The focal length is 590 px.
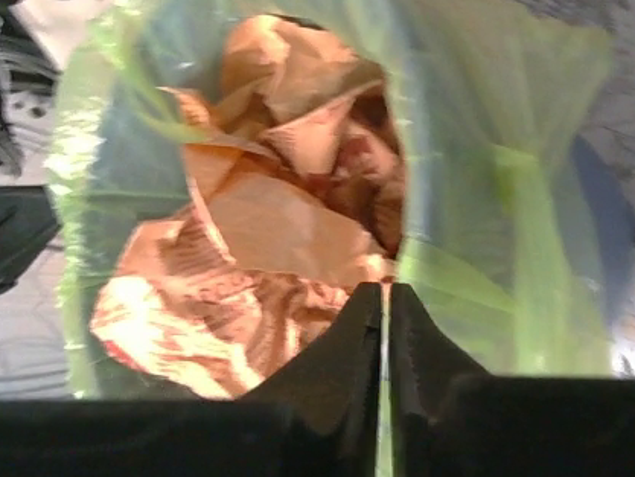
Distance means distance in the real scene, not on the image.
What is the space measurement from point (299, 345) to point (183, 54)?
16.2 centimetres

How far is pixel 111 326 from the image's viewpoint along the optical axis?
282mm

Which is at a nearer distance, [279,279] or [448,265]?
[448,265]

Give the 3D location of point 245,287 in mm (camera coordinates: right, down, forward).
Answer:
(-31, 21, 268)

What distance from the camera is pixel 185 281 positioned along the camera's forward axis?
0.867 ft

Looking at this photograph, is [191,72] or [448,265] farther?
[191,72]

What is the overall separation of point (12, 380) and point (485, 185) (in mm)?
811

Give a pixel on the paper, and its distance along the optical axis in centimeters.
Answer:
(261, 227), 24.3 centimeters

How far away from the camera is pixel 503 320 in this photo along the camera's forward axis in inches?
7.29

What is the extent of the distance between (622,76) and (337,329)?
377 mm

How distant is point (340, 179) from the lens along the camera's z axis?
0.276 meters

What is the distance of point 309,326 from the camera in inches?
10.53

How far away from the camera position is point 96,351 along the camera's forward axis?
12.37 inches

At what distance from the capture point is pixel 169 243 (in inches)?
10.47

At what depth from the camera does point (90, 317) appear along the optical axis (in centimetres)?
31.8

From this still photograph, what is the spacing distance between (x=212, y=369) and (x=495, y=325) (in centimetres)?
13.8

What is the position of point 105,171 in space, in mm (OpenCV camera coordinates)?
(-117, -37, 341)

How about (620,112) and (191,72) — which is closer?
(191,72)
